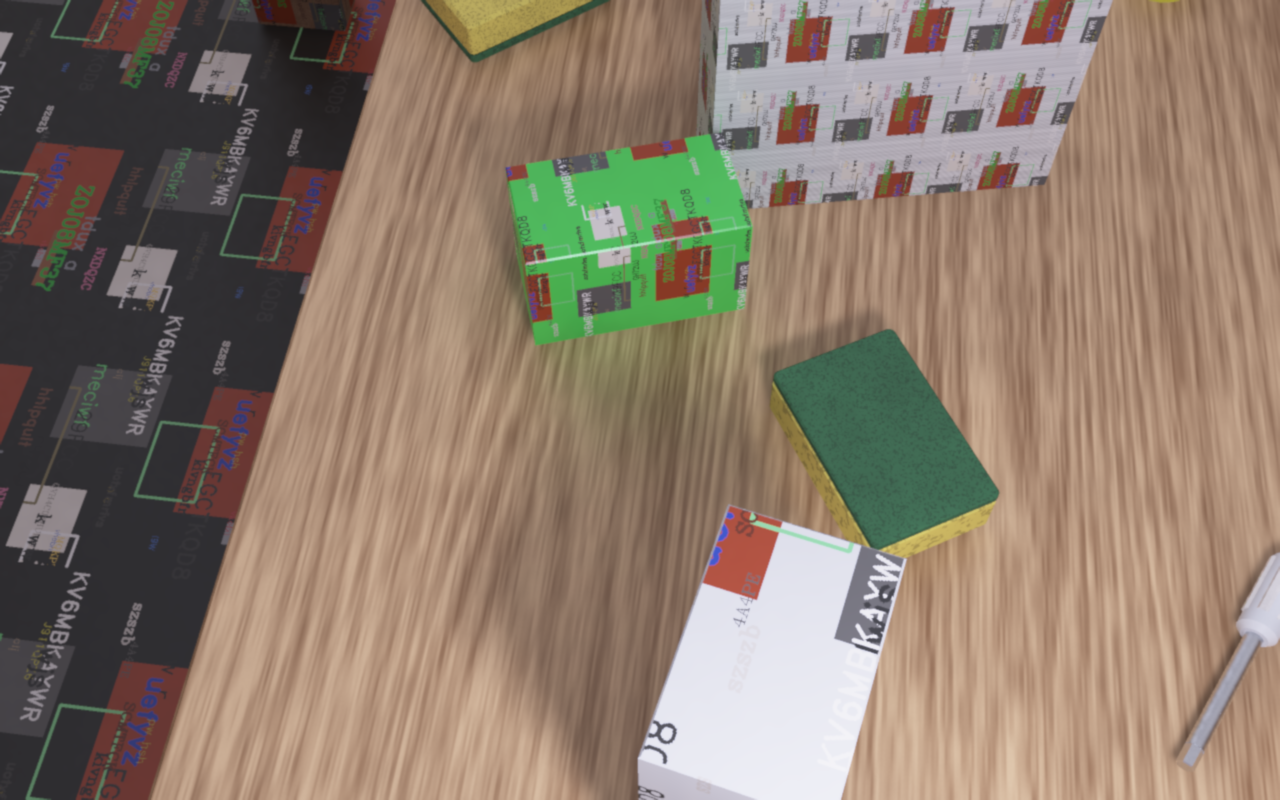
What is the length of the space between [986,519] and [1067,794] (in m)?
0.135

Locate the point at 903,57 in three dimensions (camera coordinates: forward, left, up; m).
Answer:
(0.708, -0.134, 0.174)

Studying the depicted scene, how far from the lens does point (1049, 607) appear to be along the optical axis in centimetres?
67.1

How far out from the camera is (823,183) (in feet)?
2.581

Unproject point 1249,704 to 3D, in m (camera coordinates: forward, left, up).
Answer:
(0.645, -0.281, -0.141)

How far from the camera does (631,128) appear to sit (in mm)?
833

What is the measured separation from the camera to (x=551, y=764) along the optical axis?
63.2cm

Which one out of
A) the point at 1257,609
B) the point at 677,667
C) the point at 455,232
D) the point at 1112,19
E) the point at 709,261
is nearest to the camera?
the point at 677,667

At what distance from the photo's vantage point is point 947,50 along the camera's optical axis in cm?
70.7

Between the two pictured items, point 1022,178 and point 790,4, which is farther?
point 1022,178

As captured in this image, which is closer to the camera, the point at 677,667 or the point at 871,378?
the point at 677,667

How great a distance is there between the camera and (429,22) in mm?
880

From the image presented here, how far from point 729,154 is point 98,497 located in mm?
1154

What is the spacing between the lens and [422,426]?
72.5 centimetres

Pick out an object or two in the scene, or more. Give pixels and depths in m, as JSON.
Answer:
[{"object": "sponge", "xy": [882, 447], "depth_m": 0.681}]

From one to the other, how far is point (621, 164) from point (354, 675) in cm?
28.8

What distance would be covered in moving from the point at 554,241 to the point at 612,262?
0.031m

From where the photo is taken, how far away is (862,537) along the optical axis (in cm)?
66.4
